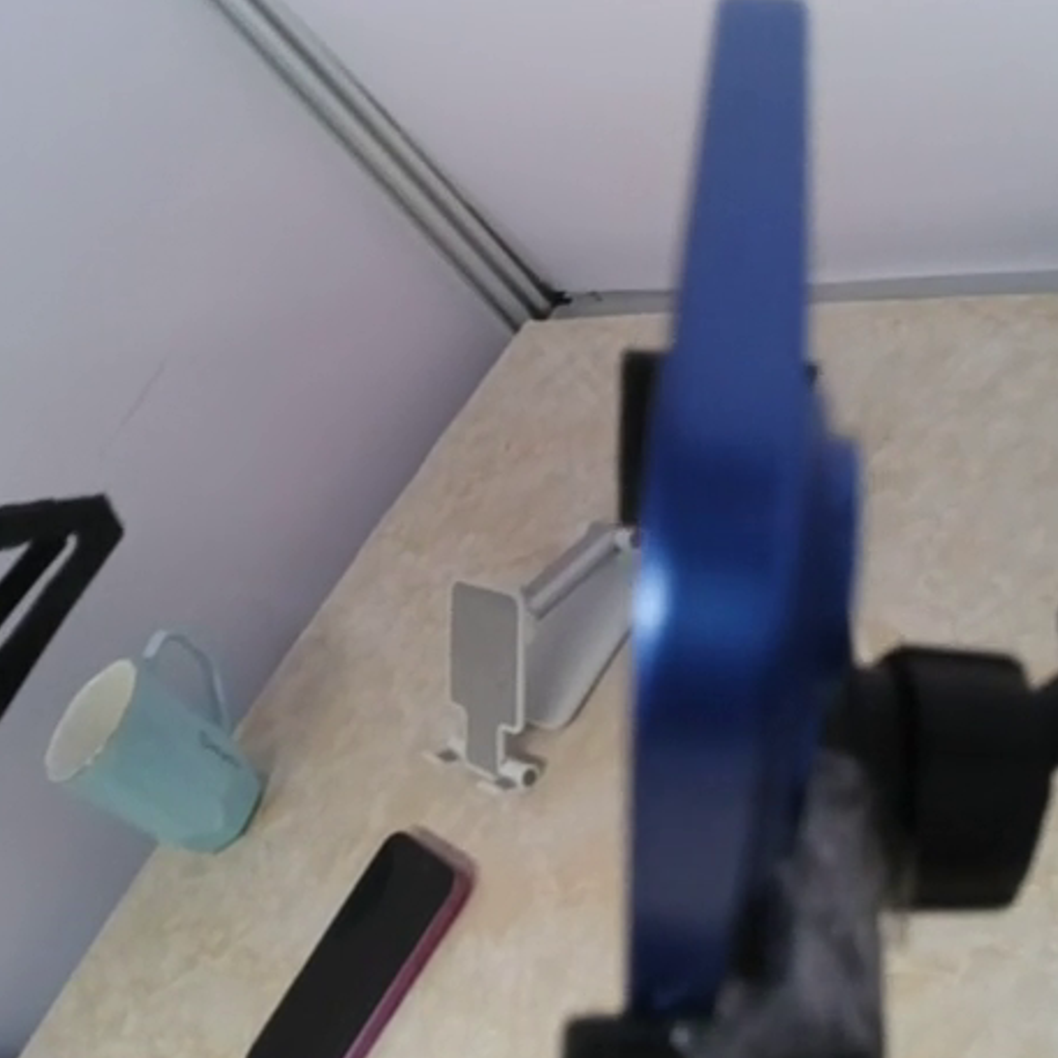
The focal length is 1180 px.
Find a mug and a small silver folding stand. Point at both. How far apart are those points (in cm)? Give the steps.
Mug: at (156, 762), depth ≈ 63.0 cm
Small silver folding stand: at (547, 654), depth ≈ 60.9 cm
Gap across the image ≈ 23.1 cm
Depth gap = 63.0 − 60.9 = 2.1 cm
Total distance = √(gap across the image² + depth gap²) = √(23.1² + 2.1²) = 23.2 cm
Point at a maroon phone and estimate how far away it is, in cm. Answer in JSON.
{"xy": [408, 897], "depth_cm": 54.3}
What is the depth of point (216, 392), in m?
0.79
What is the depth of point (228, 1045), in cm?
56.9
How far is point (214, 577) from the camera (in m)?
0.80
